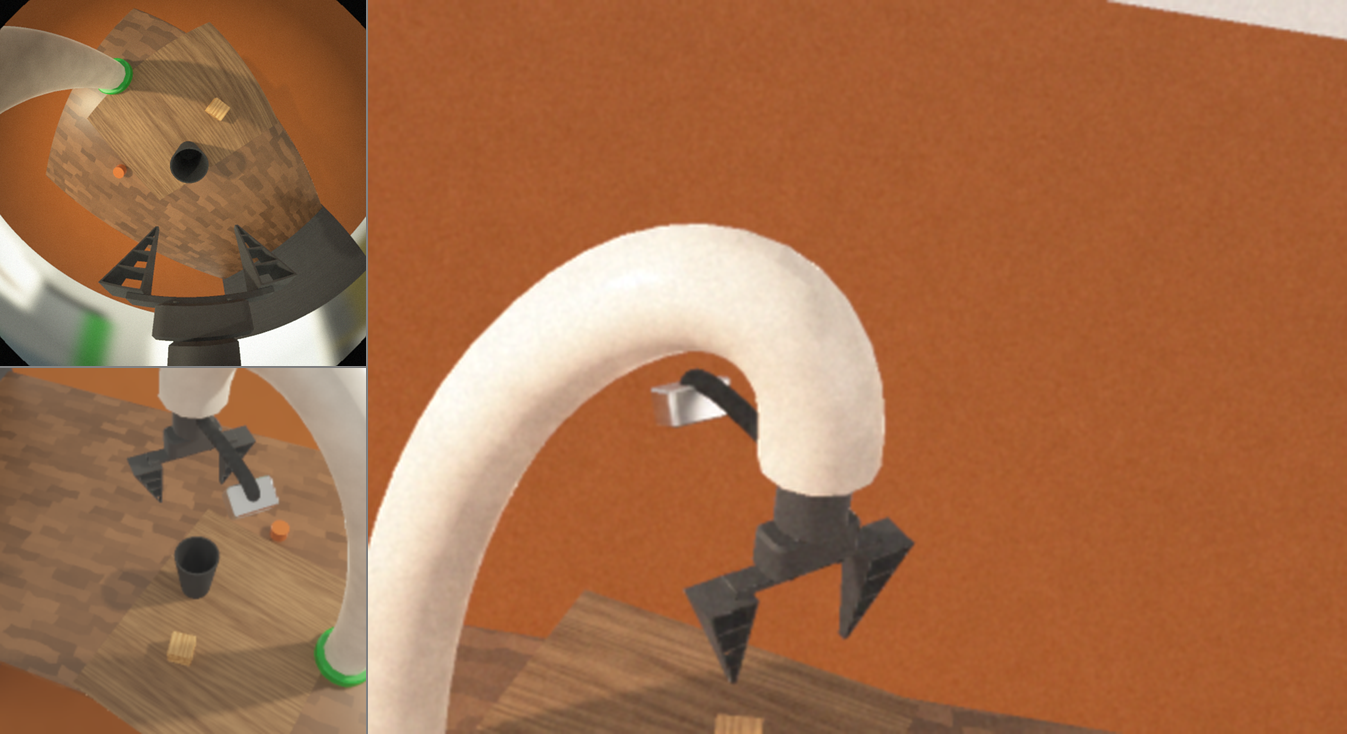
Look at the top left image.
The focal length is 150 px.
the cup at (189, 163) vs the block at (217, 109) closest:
The block.
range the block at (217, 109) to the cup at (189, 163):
135 mm.
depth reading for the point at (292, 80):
751 mm.
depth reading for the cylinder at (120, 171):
348 mm.
